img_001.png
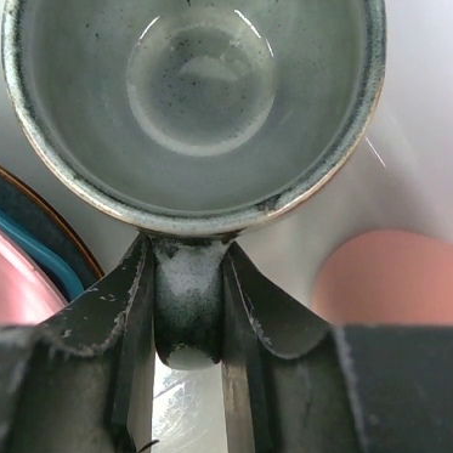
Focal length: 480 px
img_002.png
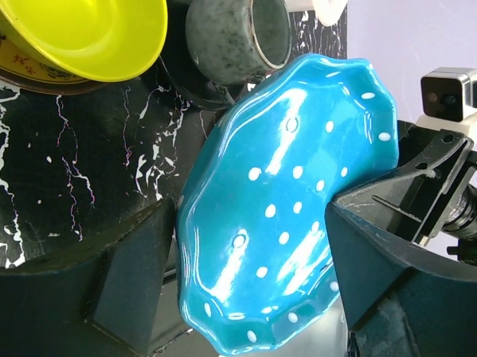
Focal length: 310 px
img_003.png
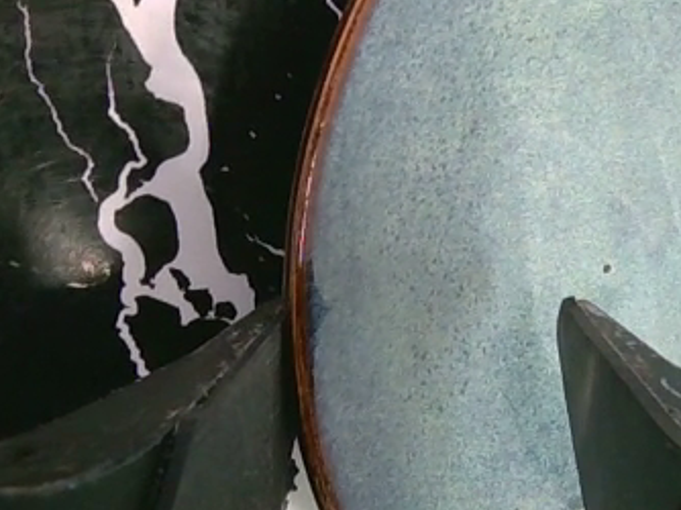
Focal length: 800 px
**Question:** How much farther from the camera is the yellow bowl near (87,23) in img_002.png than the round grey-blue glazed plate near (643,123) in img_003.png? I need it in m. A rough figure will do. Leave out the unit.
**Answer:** 0.03

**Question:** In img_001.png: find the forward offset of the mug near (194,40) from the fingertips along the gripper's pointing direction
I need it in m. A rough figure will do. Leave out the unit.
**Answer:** 0.04

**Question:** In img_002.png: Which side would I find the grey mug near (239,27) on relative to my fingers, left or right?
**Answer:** left

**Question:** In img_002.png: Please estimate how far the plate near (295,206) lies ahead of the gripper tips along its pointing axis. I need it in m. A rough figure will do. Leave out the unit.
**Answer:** 0.03

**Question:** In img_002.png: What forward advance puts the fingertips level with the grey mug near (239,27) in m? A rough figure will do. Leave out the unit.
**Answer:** 0.18

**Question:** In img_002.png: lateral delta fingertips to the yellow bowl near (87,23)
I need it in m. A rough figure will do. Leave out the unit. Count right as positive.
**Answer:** -0.12

